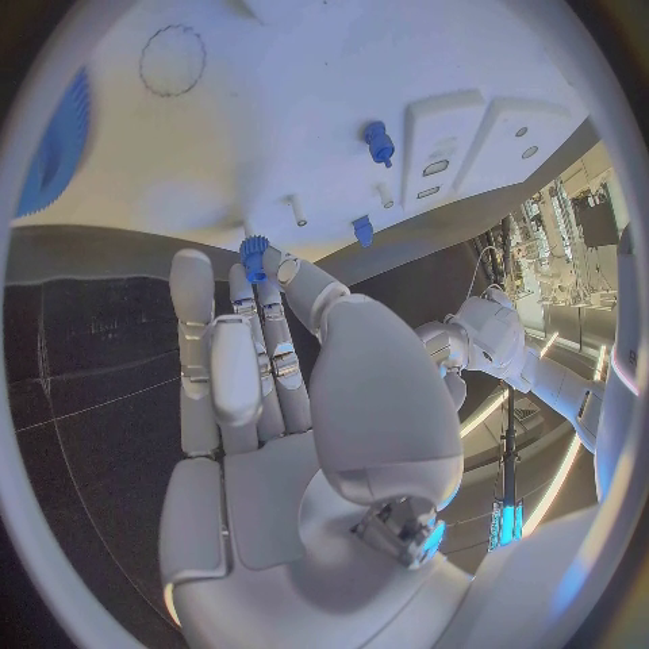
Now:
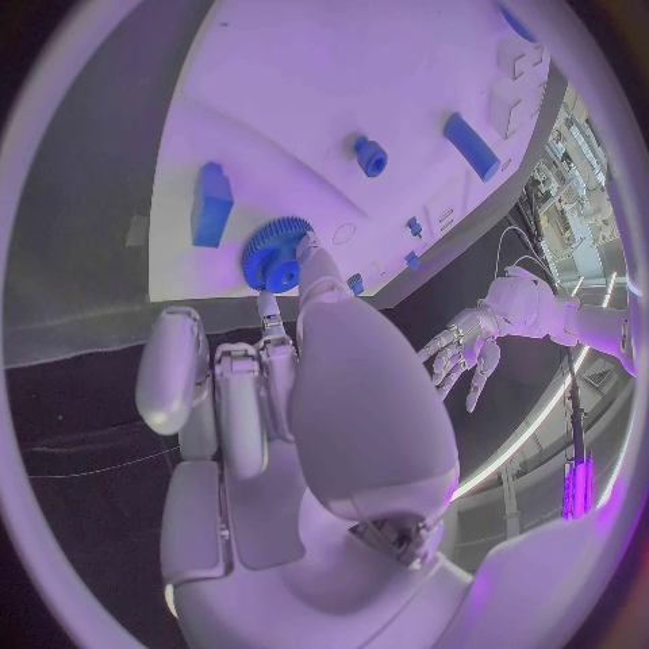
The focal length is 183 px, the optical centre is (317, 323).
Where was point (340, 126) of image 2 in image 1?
moved
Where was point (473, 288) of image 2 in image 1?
[425, 298]
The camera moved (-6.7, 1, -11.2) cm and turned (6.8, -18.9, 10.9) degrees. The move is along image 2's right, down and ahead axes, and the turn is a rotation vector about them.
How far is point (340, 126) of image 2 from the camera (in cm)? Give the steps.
Match in image 1: it moved, so can't triangulate
Depth ≈ 7.5 cm
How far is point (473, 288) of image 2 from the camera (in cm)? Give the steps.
Match in image 1: (425, 298)
Lens distortion: too large to triangulate
Depth ≈ 54.6 cm
